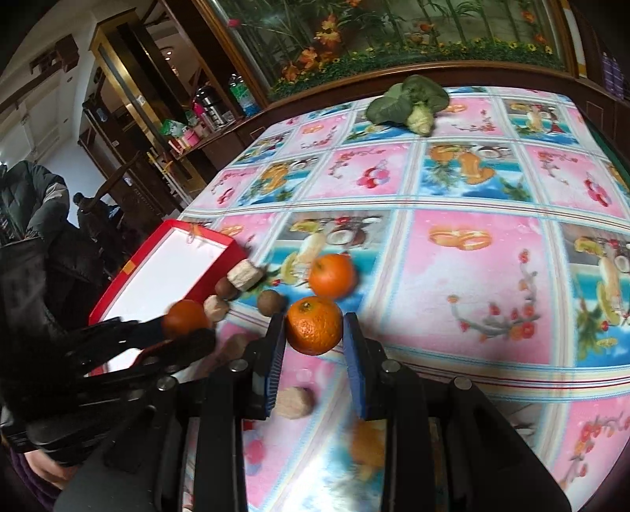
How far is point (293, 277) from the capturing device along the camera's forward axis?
22.0cm

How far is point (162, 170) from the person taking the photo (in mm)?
1700

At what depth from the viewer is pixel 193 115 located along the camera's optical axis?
164.8cm

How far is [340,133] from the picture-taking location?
40.4cm

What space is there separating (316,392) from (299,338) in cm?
5.7

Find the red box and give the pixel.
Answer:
(146,252)

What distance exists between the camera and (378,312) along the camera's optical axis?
6.41 inches

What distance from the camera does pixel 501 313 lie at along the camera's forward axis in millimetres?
119

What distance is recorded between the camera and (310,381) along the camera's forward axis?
150 mm

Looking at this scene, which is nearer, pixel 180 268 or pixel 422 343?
pixel 422 343

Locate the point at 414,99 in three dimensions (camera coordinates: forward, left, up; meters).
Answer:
(0.274, -0.150, 0.234)

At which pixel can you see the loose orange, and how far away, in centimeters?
(333, 275), 16.8 centimeters

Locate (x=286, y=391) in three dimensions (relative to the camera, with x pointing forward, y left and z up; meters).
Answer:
(0.136, 0.016, -0.083)

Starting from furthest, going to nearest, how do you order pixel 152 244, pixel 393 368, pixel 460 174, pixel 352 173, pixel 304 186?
pixel 152 244 → pixel 304 186 → pixel 352 173 → pixel 460 174 → pixel 393 368

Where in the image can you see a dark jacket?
[32,205]

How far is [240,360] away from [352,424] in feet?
0.29

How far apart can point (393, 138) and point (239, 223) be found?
262 millimetres

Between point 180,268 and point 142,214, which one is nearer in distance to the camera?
point 180,268

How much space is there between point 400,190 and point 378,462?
236mm

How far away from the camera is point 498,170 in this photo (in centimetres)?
19.1
